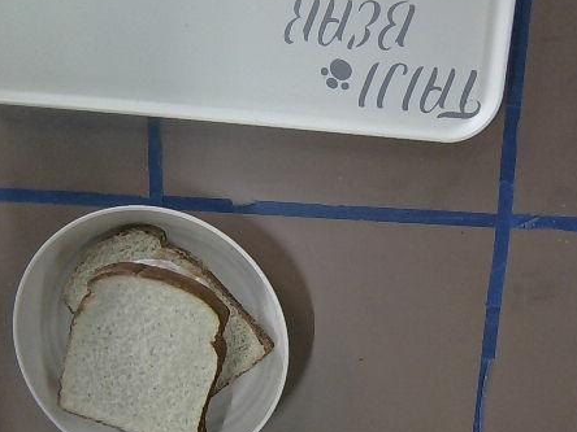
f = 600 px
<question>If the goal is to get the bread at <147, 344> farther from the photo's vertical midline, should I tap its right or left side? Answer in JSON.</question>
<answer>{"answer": "right"}</answer>
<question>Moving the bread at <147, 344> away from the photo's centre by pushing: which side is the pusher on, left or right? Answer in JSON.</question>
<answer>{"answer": "right"}</answer>
